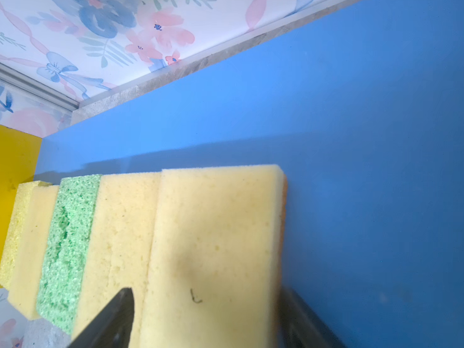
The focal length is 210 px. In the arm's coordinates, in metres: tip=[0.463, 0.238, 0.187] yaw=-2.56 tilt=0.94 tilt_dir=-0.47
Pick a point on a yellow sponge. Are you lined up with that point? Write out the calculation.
Yellow sponge: at (23, 290)
Spot straight below the gripper: (206, 298)
Error right in the image ≈ -0.215 m
Error up in the image ≈ -0.014 m (measured in the arm's xy plane; from this camera angle, the point appears above the landing spot)
Image right, in the arm's axes = (cos(yaw), sin(yaw)) = (cos(-2.56), sin(-2.56)) = (-0.836, -0.549)
Image up, in the arm's axes = (-sin(yaw), cos(yaw)) = (0.549, -0.836)
Move = error right × image right + error up × image up = -0.215 × (-0.836, -0.549) + (-0.014) × (0.549, -0.836) = (0.172, 0.130) m
Goal = tip + move = (0.463, 0.238) + (0.172, 0.130) = (0.635, 0.368) m
Distance to move = √(0.172² + 0.130²) = 0.216 m
Lined up (within 0.02 m)? 0.216 ≥ 0.02, so no
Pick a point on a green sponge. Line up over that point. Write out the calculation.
Green sponge: at (63, 267)
Spot straight below the gripper: (206, 298)
Error right in the image ≈ -0.143 m
Error up in the image ≈ 0.008 m
Image right, in the arm's axes = (cos(yaw), sin(yaw)) = (cos(-2.56), sin(-2.56)) = (-0.836, -0.549)
Image up, in the arm's axes = (-sin(yaw), cos(yaw)) = (0.549, -0.836)
Move = error right × image right + error up × image up = -0.143 × (-0.836, -0.549) + 0.008 × (0.549, -0.836) = (0.124, 0.072) m
Goal = tip + move = (0.463, 0.238) + (0.124, 0.072) = (0.587, 0.310) m
Distance to move = √(0.124² + 0.072²) = 0.143 m
Lined up already (within 0.02 m)? 0.143 ≥ 0.02, so no
